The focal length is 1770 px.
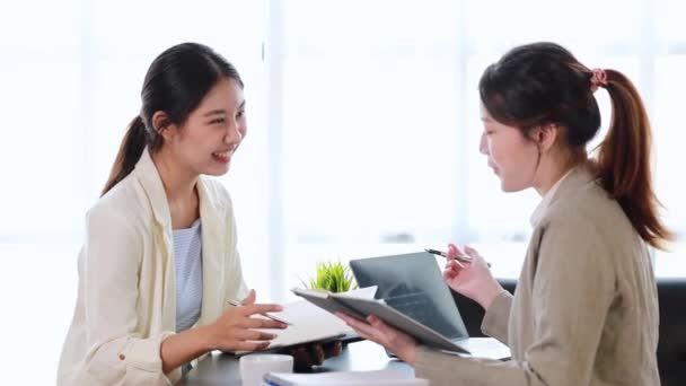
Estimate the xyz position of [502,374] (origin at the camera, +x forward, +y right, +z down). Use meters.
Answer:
(2.99, 0.27, 0.31)

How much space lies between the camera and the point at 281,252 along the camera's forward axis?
7.14 m

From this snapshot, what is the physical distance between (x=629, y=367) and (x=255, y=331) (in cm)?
89

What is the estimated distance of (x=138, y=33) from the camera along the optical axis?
7.03 meters

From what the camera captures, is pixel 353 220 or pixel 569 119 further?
pixel 353 220

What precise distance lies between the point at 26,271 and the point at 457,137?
184cm

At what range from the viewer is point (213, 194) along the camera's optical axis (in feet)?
14.9

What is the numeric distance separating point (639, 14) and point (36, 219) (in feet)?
8.39

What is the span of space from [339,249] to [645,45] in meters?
1.47

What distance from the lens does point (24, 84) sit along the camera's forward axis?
23.2ft

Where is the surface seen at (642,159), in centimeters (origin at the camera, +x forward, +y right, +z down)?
(317, 54, -6)

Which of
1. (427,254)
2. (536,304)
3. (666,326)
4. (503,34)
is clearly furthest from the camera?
(503,34)

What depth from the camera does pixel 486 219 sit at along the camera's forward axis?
23.5 feet

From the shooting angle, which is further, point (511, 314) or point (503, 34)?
point (503, 34)

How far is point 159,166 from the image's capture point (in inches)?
167

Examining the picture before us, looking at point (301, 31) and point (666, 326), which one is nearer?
point (666, 326)

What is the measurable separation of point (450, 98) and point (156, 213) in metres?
3.22

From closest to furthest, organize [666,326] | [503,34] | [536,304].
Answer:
[536,304] < [666,326] < [503,34]

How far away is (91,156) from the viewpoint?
23.1 ft

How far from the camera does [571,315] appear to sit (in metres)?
2.90

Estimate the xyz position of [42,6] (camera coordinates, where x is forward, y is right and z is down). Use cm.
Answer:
(705, -120, -74)

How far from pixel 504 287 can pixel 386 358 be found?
1067 mm

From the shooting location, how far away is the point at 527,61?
318 cm
